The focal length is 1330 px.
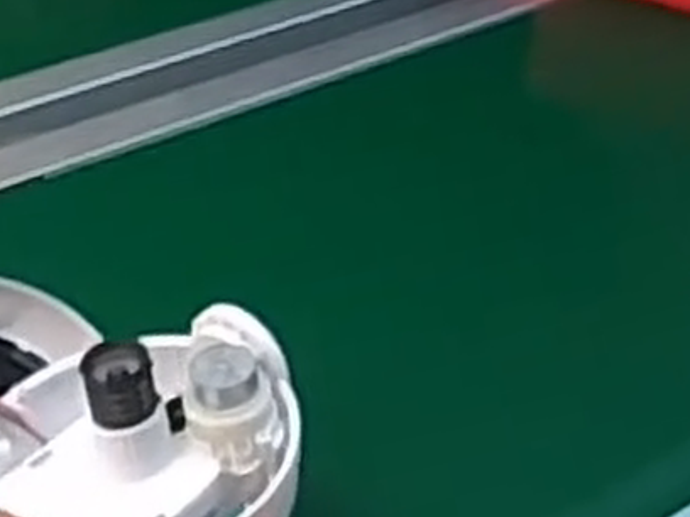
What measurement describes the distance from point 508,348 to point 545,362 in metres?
0.041

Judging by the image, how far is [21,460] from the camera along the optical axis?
50.3 centimetres

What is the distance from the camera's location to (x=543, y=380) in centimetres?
127.0

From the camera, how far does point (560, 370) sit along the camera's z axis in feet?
4.125

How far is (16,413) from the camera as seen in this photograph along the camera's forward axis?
516 millimetres

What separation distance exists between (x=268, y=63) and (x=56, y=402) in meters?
0.426

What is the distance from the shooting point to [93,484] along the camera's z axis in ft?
1.606

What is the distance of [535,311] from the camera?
1266 mm

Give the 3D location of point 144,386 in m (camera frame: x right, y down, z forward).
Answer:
(-0.069, 0.044, 0.477)

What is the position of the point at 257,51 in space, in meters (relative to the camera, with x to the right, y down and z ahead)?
(-0.059, -0.142, 0.907)

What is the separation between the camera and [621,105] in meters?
1.084

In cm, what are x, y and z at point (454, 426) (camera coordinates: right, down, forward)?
(10.9, 16.5, 132.2)

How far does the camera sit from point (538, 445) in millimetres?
1296

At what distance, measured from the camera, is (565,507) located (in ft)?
4.249

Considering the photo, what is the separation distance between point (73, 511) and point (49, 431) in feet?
0.154
